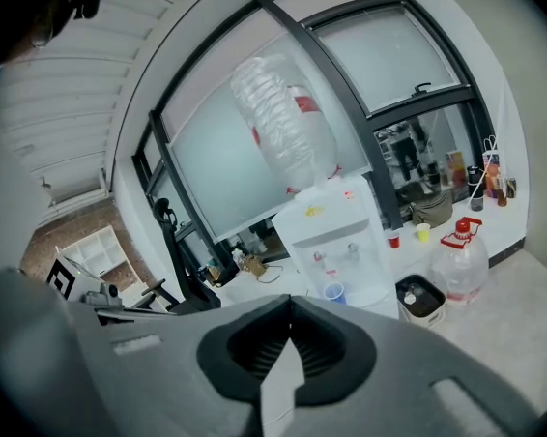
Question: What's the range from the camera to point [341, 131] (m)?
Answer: 0.784 meters.

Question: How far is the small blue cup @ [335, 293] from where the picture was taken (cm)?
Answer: 44.4 centimeters.

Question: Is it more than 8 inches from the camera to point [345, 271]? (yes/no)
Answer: Yes.

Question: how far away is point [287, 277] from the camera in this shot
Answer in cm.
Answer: 96.7 centimeters.

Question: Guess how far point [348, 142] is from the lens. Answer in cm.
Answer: 79.4 centimeters.

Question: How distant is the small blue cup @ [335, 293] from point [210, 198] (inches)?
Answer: 55.6 inches.

